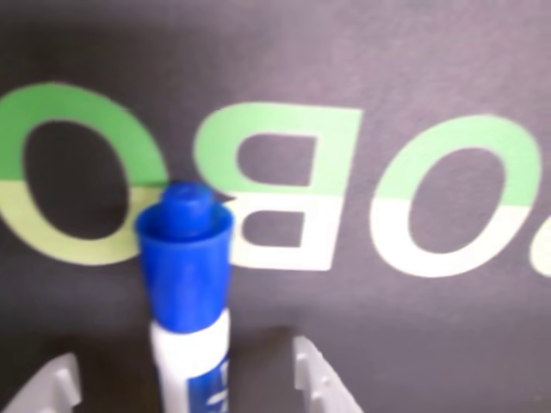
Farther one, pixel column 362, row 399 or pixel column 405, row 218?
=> pixel column 362, row 399
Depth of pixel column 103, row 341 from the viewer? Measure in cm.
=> 8
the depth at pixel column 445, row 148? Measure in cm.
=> 6
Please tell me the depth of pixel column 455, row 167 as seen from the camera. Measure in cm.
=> 7
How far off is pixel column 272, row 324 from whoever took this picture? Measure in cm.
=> 8
